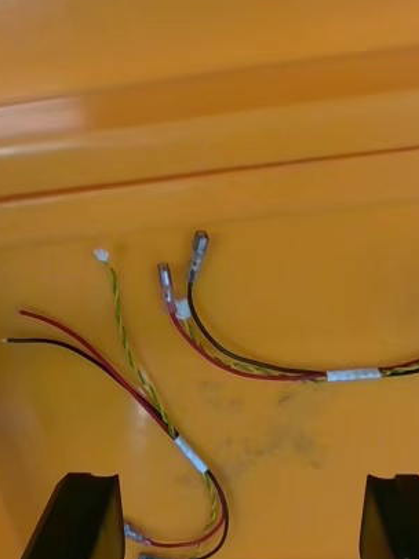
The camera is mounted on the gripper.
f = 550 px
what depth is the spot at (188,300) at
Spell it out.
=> Twenty-four centimetres.
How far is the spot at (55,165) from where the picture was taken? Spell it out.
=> Fifteen centimetres.
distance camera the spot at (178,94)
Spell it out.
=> Eighteen centimetres.
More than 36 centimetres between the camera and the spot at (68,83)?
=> No.
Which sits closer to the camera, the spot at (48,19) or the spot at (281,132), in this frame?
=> The spot at (281,132).
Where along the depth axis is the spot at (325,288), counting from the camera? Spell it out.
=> Twenty-three centimetres.
